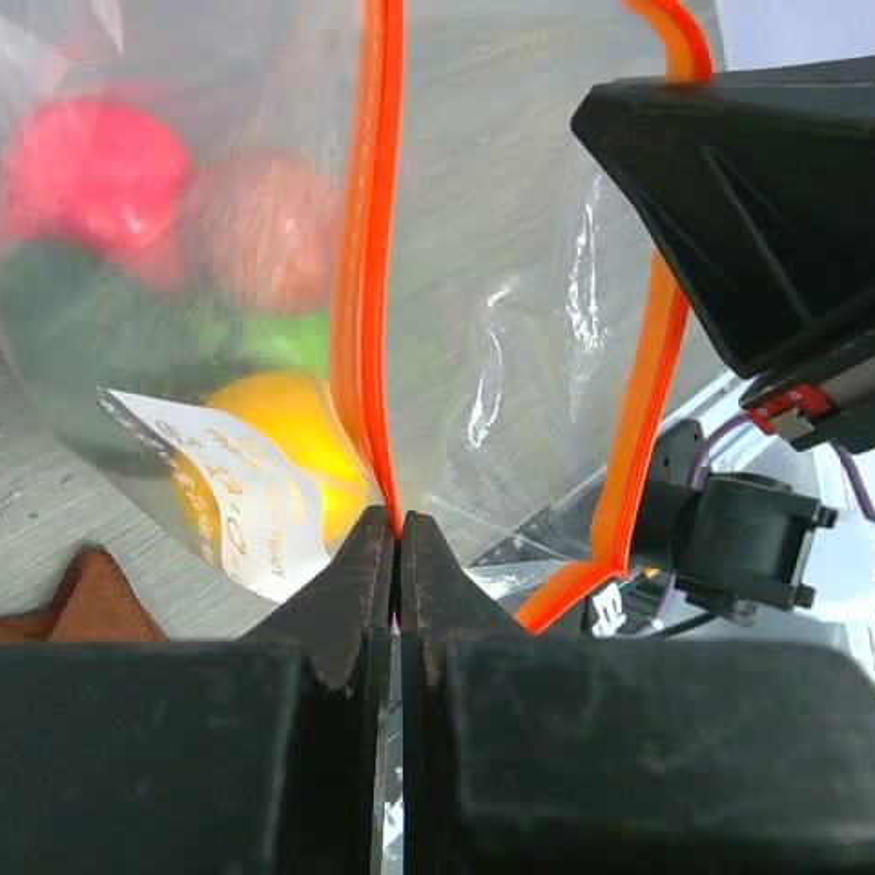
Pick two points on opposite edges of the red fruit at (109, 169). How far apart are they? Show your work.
Physical size: about 6.6 cm
Endpoints: (87, 245), (128, 109)
Size in the image = sqrt((128 - 87)^2 + (245 - 109)^2) = 142 px
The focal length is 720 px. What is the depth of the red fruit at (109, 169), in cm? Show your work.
Depth = focal length * physical size / size in the image = 720 * 6.6 / 142 = 33.5 cm
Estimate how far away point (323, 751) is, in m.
0.046
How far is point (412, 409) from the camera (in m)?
0.434
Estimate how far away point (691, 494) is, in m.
0.480
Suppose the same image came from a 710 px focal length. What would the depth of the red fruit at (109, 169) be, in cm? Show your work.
Depth = focal length * physical size / size in the image = 710 * 6.6 / 142 = 33.0 cm
